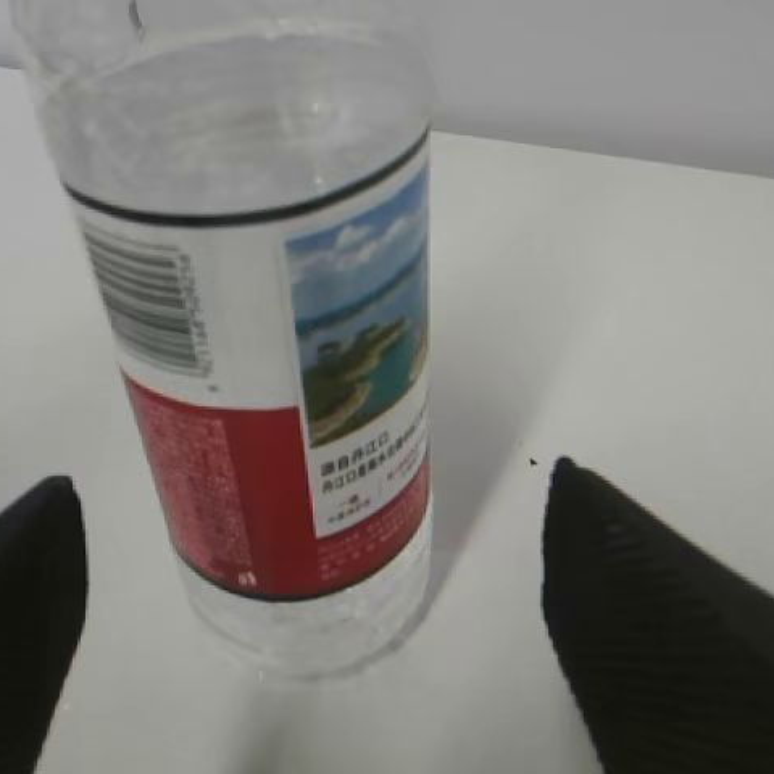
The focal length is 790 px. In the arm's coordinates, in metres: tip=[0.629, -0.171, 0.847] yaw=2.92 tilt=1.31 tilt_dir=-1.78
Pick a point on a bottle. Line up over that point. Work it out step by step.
Bottle: pixel (273, 345)
Spot straight below the gripper: (329, 772)
Error right in the image ≈ -0.006 m
Error up in the image ≈ 0.021 m
Image right, in the arm's axes = (cos(yaw), sin(yaw)) = (cos(2.92), sin(2.92)) = (-0.976, 0.220)
Image up, in the arm's axes = (-sin(yaw), cos(yaw)) = (-0.220, -0.976)
Move = error right * image right + error up * image up = -0.006 * (-0.976, 0.220) + 0.021 * (-0.220, -0.976) = (0.001, -0.022) m
New position = tip + move = (0.629, -0.171) + (0.001, -0.022) = (0.630, -0.193) m
Distance to move = sqrt(0.001^2 + (-0.022)^2) = 0.022 m
Lined up already (within 0.02 m)? 0.022 >= 0.02, so no
